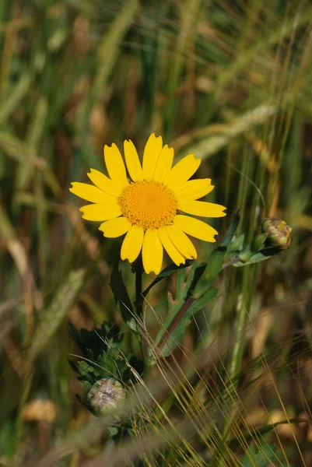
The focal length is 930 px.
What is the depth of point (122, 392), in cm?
25.7
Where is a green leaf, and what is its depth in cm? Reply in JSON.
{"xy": [220, 253], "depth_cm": 26.2}
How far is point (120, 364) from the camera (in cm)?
26.0
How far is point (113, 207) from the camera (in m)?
0.261
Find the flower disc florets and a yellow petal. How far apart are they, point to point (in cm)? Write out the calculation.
Flower disc florets: pixel (148, 205), depth ~ 26.3 cm
Yellow petal: pixel (201, 208), depth ~ 26.6 cm
Gap in the image plane ~ 1.5 cm
Depth gap = 26.6 - 26.3 = 0.3 cm
Distance = sqrt(gap in the image plane**2 + depth gap**2) = sqrt(1.5**2 + 0.3**2) = 1.5 cm
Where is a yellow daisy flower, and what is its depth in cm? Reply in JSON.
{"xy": [149, 203], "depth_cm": 26.4}
